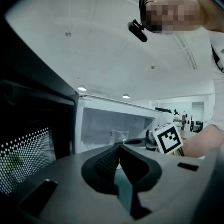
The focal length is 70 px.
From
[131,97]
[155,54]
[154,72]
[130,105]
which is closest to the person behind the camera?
[130,105]

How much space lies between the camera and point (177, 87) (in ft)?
7.339

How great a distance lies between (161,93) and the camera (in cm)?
310.3

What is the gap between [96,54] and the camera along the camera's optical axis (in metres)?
2.559

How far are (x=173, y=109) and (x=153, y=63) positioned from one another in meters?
3.726

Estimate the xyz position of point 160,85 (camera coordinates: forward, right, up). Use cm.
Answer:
(312.4, 281.8, 156.5)

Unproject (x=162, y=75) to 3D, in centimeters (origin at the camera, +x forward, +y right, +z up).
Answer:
(285.2, 286.5, 217.9)

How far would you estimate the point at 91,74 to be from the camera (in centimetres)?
413.1

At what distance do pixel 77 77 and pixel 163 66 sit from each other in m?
5.583

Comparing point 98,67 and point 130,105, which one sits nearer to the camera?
point 130,105

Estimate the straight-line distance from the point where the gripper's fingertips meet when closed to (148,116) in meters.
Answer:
0.164

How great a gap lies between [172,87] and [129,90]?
3596 millimetres

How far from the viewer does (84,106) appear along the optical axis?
15.4cm

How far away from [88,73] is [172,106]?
657.8 cm

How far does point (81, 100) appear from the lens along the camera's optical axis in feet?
0.494

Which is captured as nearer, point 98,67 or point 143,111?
point 143,111

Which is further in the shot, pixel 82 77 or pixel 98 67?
pixel 82 77

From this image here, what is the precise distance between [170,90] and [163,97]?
0.588 metres

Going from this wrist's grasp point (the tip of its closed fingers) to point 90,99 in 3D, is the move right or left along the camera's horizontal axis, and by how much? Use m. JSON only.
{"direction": "left", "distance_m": 0.075}

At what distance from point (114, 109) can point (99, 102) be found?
1.71 inches

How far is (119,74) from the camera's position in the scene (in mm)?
3850

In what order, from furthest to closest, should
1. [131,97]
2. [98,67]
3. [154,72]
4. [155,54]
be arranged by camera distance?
[131,97], [98,67], [154,72], [155,54]

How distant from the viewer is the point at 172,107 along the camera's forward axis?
3754 millimetres

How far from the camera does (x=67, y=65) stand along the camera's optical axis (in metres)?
3.134

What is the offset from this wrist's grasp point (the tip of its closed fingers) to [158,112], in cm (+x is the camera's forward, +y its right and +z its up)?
(13.3, 17.7, 4.8)

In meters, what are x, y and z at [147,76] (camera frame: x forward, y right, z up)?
(3.389, 2.109, 2.214)
